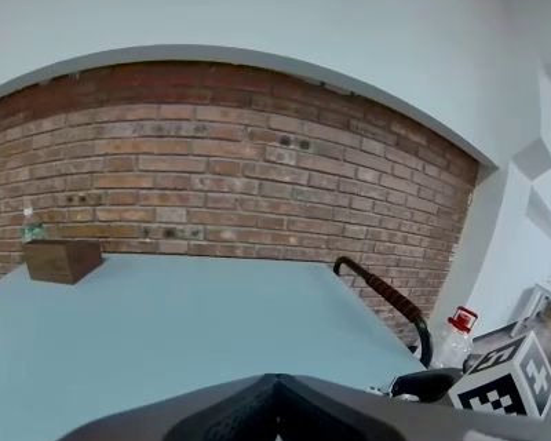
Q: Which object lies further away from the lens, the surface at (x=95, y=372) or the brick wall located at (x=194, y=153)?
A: the brick wall located at (x=194, y=153)
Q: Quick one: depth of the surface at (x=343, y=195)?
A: 80.6cm
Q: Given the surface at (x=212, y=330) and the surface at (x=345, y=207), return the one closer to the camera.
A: the surface at (x=212, y=330)
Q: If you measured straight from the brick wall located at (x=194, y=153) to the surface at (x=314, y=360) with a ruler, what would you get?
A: 68.8cm
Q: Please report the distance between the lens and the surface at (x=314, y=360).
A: 31.5cm
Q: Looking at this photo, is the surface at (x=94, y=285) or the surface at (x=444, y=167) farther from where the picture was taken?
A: the surface at (x=444, y=167)
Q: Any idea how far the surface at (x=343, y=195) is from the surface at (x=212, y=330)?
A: 67.1cm
